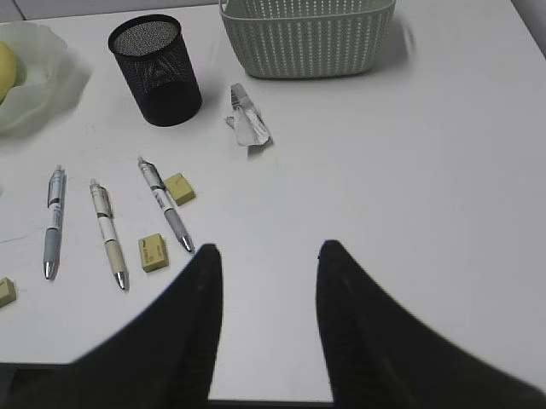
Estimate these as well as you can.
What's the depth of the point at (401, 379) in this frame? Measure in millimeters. Close to 61 mm.
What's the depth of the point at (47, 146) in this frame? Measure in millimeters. Close to 501 mm.
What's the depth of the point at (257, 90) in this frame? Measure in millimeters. Close to 517 mm.
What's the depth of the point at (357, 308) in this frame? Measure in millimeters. Close to 84 mm.
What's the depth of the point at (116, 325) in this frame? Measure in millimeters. Close to 350 mm.
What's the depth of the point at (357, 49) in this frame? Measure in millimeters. Close to 481 mm.
